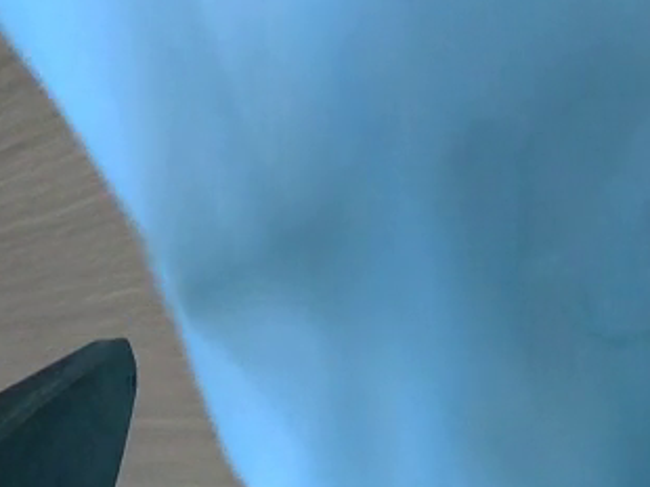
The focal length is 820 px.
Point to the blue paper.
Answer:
[430, 183]

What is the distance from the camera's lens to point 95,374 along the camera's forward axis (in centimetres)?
13.1

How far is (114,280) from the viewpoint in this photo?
31.3cm

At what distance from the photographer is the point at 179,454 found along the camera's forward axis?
324 mm

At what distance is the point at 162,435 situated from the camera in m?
0.326

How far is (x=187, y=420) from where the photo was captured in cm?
31.4

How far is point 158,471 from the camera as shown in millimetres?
336

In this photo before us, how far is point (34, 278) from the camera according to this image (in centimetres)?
34.3
